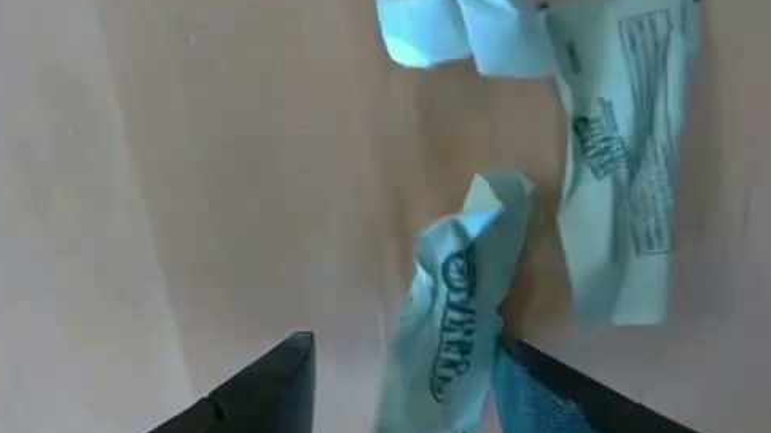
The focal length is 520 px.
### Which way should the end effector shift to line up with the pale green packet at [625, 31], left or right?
Right.

